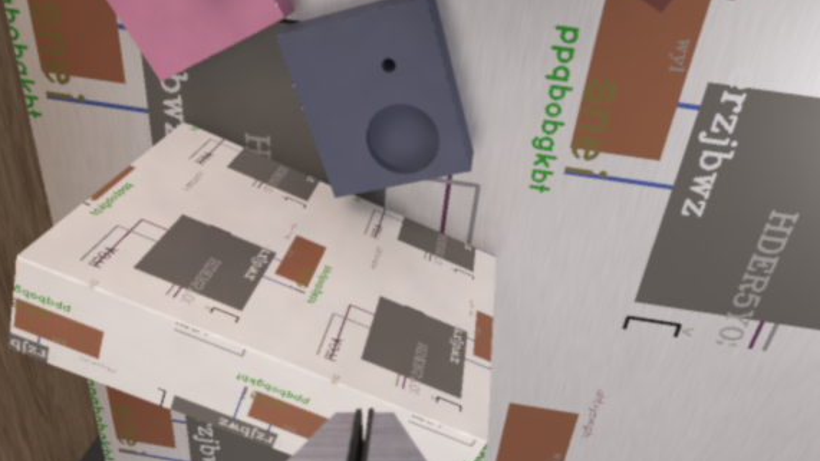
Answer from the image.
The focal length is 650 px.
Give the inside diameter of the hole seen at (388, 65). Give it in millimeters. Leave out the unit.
7
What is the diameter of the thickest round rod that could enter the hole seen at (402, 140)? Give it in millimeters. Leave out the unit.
38
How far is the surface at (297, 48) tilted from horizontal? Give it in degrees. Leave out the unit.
0
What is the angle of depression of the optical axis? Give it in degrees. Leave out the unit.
59
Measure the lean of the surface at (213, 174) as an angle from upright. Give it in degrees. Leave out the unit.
0
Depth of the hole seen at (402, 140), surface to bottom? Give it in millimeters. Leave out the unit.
8
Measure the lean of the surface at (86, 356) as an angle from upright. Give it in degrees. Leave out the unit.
90
